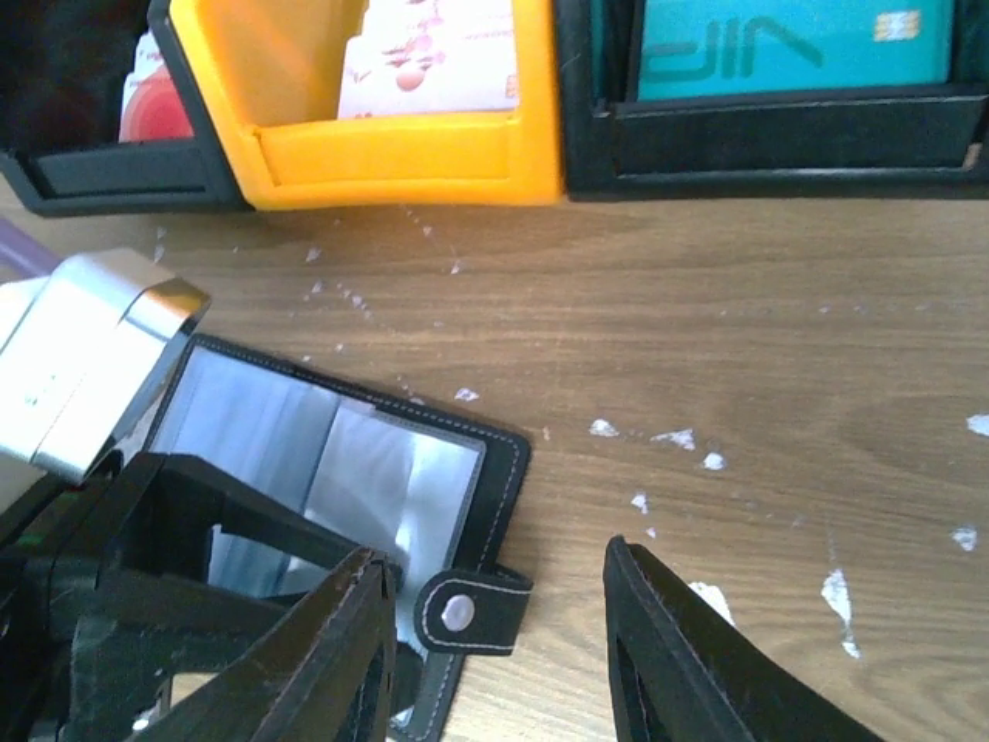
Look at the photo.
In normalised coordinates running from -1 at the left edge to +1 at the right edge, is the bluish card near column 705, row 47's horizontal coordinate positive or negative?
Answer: Positive.
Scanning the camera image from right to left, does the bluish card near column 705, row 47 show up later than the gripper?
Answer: No.
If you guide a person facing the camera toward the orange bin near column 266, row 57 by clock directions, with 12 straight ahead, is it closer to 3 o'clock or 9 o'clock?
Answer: 3 o'clock.
